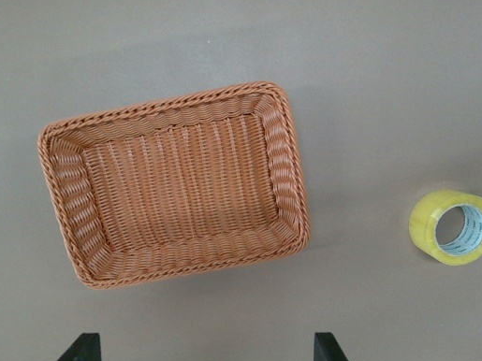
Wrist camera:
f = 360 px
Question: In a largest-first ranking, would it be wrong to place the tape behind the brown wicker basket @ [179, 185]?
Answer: no

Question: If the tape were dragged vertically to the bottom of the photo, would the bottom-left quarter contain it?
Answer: no

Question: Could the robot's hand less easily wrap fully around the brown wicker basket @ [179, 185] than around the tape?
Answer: yes

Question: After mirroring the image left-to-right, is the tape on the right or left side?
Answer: left

